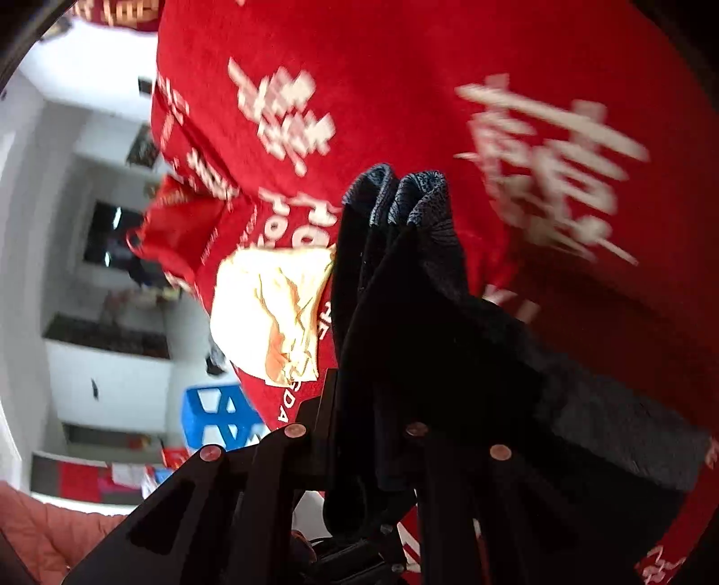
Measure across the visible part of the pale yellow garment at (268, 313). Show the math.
True size ≈ 29.2 cm
Endpoints: (260, 378), (277, 249)
Size in pixels = √((277 - 260)² + (378 - 249)²) = 130 px
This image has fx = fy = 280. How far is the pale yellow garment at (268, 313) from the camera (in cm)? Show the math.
Depth = focal length × true size / size in pixels = 280 × 29.2 / 130 = 62.9 cm
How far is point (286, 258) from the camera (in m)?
0.585
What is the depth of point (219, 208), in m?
1.141
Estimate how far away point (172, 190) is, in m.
1.179
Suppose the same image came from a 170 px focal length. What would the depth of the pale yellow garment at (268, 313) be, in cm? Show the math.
Depth = focal length × true size / size in pixels = 170 × 29.2 / 130 = 38.2 cm
